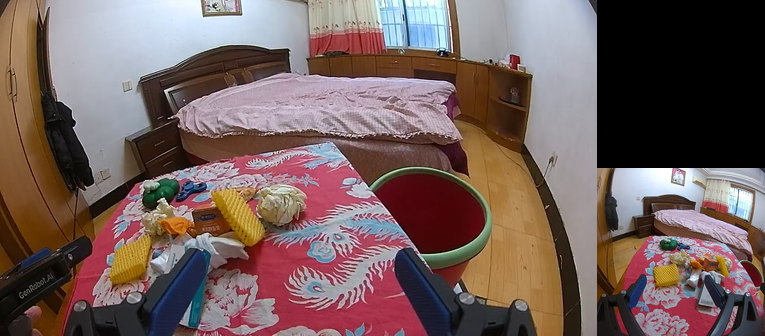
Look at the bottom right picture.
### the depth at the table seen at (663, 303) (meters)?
0.18 m

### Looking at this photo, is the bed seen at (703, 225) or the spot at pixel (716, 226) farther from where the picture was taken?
the spot at pixel (716, 226)

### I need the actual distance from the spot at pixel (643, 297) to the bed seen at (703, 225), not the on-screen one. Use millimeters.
1195 mm

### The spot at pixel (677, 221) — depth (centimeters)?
128 cm

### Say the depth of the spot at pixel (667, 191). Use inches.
71 in

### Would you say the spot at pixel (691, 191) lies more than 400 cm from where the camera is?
no

